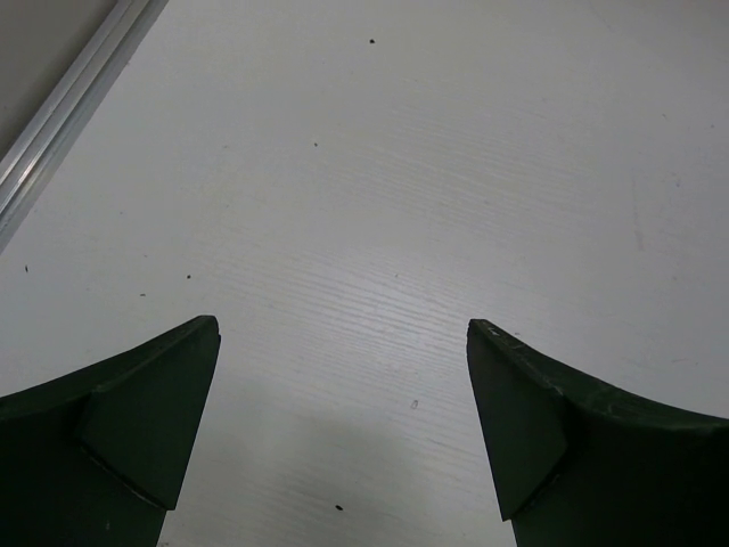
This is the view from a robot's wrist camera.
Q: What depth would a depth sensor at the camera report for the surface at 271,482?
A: 22.9 centimetres
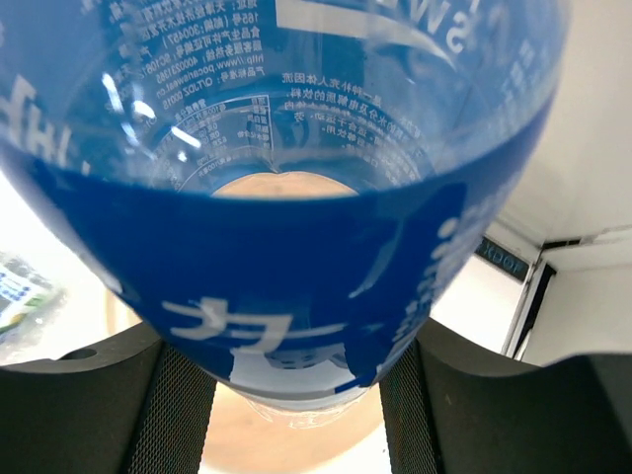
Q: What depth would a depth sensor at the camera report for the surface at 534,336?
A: 57.0 centimetres
